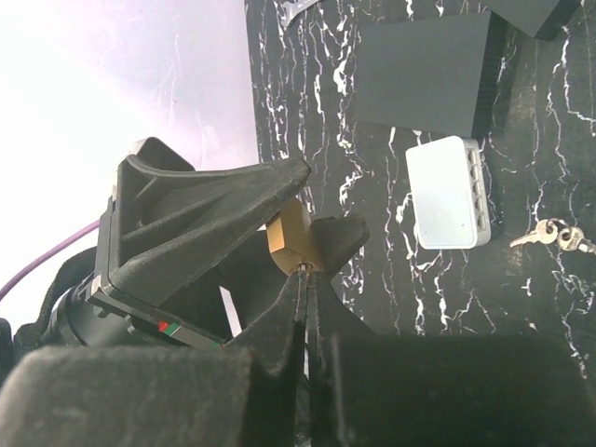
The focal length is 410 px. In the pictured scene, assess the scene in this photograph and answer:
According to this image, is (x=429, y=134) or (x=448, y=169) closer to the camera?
(x=448, y=169)

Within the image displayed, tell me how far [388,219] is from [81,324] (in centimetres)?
36.1

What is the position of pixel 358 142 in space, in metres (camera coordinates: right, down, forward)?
(0.077, -0.101, 0.504)

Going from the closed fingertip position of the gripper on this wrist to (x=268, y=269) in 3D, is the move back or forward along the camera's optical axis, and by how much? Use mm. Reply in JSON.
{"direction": "forward", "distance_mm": 51}

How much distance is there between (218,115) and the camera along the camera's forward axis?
0.774 metres

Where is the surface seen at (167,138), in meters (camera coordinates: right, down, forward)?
(-0.233, -0.152, 0.730)

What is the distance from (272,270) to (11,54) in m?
0.637

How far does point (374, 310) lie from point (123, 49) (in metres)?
0.581

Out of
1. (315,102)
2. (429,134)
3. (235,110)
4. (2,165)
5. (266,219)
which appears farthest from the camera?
(235,110)

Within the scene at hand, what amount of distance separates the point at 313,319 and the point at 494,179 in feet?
1.041

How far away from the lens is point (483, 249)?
374mm

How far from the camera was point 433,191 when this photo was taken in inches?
15.28

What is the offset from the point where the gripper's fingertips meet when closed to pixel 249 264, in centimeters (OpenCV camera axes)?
(-2.3, 0.2, 6.1)

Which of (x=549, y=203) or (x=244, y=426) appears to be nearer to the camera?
(x=244, y=426)

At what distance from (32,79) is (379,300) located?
60.5 centimetres

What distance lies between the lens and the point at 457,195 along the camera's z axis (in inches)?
14.39

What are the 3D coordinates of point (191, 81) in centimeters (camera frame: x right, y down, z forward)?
(-19.3, -25.8, 74.2)

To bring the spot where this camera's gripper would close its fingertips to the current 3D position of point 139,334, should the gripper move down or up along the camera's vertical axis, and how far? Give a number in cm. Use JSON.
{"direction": "down", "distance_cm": 2.5}

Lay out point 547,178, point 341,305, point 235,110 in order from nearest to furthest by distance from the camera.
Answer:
point 341,305 → point 547,178 → point 235,110

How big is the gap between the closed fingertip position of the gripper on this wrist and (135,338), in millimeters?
81

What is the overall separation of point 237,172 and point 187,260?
43 mm

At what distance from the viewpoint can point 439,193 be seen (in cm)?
38.3

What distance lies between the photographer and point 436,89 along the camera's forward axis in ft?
1.200

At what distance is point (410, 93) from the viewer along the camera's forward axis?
39.2cm

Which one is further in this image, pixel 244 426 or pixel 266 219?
pixel 266 219

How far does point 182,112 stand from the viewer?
0.738m

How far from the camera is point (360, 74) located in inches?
17.70
